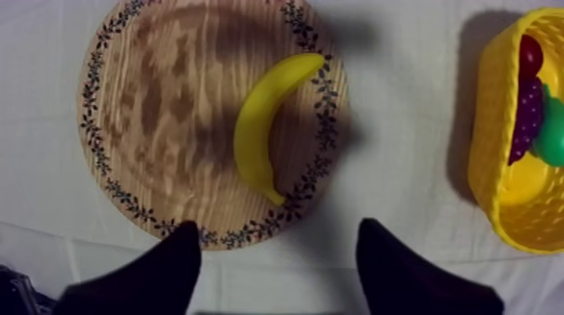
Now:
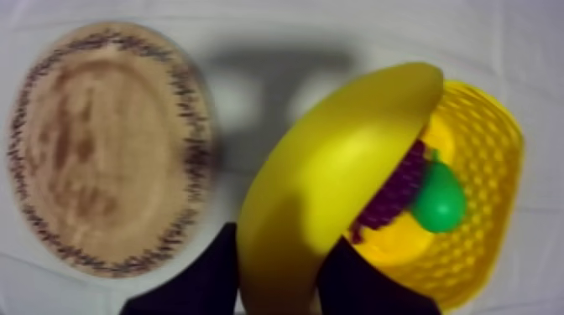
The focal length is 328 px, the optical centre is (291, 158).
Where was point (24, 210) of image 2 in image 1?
[107, 187]
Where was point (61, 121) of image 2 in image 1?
[146, 79]
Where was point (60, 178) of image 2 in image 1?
[150, 144]
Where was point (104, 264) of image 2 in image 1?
[215, 235]
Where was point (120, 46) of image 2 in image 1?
out of view
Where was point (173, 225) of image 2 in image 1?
[303, 179]
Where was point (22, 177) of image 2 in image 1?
[100, 149]
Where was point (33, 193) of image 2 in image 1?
[116, 166]
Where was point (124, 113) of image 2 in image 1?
[230, 59]
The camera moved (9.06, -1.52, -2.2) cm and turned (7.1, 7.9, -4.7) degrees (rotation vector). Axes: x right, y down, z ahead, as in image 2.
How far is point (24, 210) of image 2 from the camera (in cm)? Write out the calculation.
Same point in image 1: (107, 187)
Lens distortion: too large to triangulate
Depth by eye: about 32.7 cm
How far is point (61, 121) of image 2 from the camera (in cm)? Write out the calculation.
Same point in image 1: (146, 79)
Lens distortion: too large to triangulate
Depth by eye: about 32.7 cm
